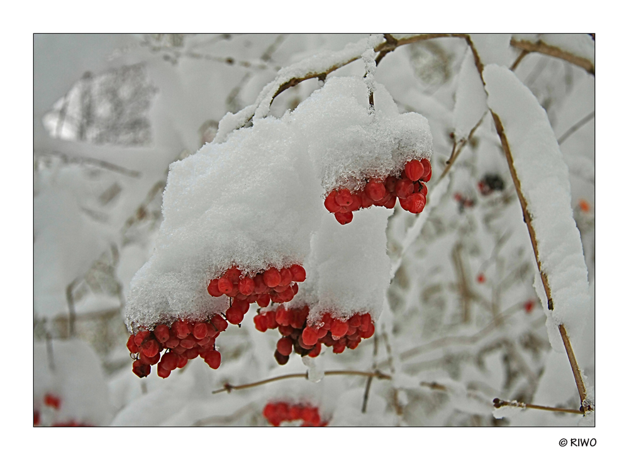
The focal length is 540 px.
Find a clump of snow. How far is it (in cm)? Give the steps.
Pixel: (543, 195)
Opposite edges: (503, 67), (578, 331)
Size in pixels = √((578 − 503)² + (331 − 67)²) = 274 px
Actual size ≈ 12.4 cm
Depth = focal length × actual size ÷ size in pixels = 540 × 12.4 ÷ 274 = 24.4 cm
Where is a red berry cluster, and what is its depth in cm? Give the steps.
Pixel: (312, 333)
Opposite edges: (256, 328), (373, 333)
Size in pixels = √((373 − 256)² + (333 − 328)²) = 117 px
Actual size ≈ 5.5 cm
Depth = focal length × actual size ÷ size in pixels = 540 × 5.5 ÷ 117 = 25.4 cm
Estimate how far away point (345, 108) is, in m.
0.215
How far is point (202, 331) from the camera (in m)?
0.222
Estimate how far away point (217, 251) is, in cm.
21.7
